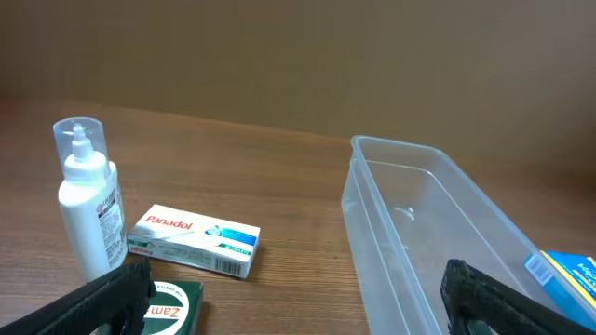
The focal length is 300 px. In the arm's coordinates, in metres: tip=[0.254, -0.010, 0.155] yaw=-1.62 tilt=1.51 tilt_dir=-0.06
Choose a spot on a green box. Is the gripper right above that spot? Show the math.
Green box: at (171, 307)
Going straight down, the gripper lands: below the image
Gap right in the image ≈ -0.070 m
Gap up in the image ≈ 0.079 m
Image right, in the arm's axes = (cos(yaw), sin(yaw)) = (cos(-1.62), sin(-1.62)) = (-0.049, -0.999)
Image up, in the arm's axes = (-sin(yaw), cos(yaw)) = (0.999, -0.049)
Move = gap right × image right + gap up × image up = -0.070 × (-0.049, -0.999) + 0.079 × (0.999, -0.049) = (0.082, 0.066) m
New position = tip + move = (0.254, -0.010) + (0.082, 0.066) = (0.336, 0.056) m
Distance to move = √(0.082² + 0.066²) = 0.105 m
Lined up (within 0.02 m)? 0.105 ≥ 0.02, so no
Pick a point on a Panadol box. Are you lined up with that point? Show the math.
Panadol box: at (196, 239)
Going straight down, the gripper lands: below the image
Gap right in the image ≈ -0.072 m
Gap up in the image ≈ 0.150 m
Image right, in the arm's axes = (cos(yaw), sin(yaw)) = (cos(-1.62), sin(-1.62)) = (-0.049, -0.999)
Image up, in the arm's axes = (-sin(yaw), cos(yaw)) = (0.999, -0.049)
Move = gap right × image right + gap up × image up = -0.072 × (-0.049, -0.999) + 0.150 × (0.999, -0.049) = (0.153, 0.065) m
New position = tip + move = (0.254, -0.010) + (0.153, 0.065) = (0.407, 0.055) m
Distance to move = √(0.153² + 0.065²) = 0.166 m
Lined up (within 0.02 m)? 0.166 ≥ 0.02, so no
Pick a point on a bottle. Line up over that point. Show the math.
Bottle: at (87, 201)
Going straight down, the gripper lands: below the image
Gap right in the image ≈ -0.142 m
Gap up in the image ≈ 0.112 m
Image right, in the arm's axes = (cos(yaw), sin(yaw)) = (cos(-1.62), sin(-1.62)) = (-0.049, -0.999)
Image up, in the arm's axes = (-sin(yaw), cos(yaw)) = (0.999, -0.049)
Move = gap right × image right + gap up × image up = -0.142 × (-0.049, -0.999) + 0.112 × (0.999, -0.049) = (0.119, 0.136) m
New position = tip + move = (0.254, -0.010) + (0.119, 0.136) = (0.373, 0.126) m
Distance to move = √(0.119² + 0.136²) = 0.181 m
Lined up already (within 0.02 m)? 0.181 ≥ 0.02, so no
